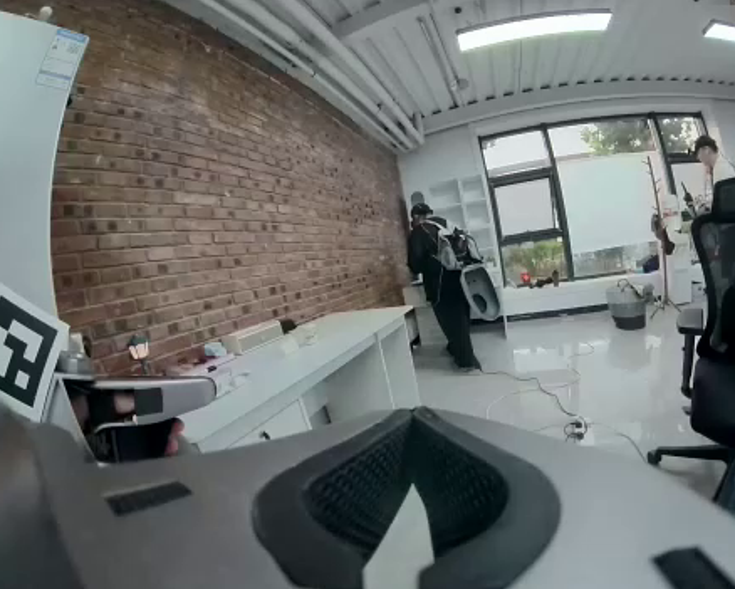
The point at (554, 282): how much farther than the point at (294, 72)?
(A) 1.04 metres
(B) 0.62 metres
(A) 1.04 metres
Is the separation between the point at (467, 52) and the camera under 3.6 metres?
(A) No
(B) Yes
(B) Yes
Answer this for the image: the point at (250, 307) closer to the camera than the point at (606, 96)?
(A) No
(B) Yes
(B) Yes
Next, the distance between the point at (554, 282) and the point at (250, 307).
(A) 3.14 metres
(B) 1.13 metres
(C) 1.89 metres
(A) 3.14 metres
